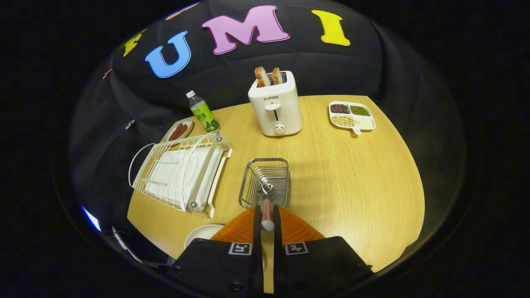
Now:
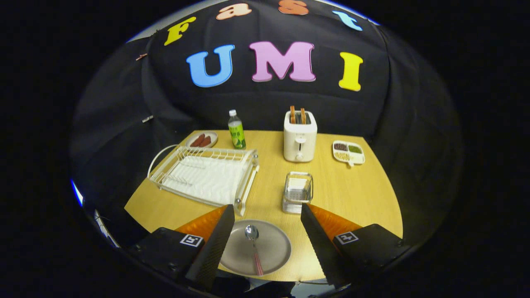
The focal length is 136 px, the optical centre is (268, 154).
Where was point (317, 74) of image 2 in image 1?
[291, 32]
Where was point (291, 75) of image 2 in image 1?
[258, 38]
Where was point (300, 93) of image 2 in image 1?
[275, 55]
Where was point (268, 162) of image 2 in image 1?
[243, 143]
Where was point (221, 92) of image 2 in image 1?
[187, 76]
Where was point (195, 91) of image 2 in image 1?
[162, 83]
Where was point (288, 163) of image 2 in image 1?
[269, 140]
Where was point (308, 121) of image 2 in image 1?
[283, 81]
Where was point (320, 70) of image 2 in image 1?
[292, 28]
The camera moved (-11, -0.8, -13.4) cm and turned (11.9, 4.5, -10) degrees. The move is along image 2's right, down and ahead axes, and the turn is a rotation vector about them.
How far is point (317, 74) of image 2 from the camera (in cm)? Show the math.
Match in image 1: (291, 32)
Lens distortion: too large to triangulate
Depth by eye ≈ 59.0 cm
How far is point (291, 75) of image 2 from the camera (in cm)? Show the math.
Match in image 1: (258, 38)
Lens distortion: too large to triangulate
Depth by eye ≈ 61.1 cm
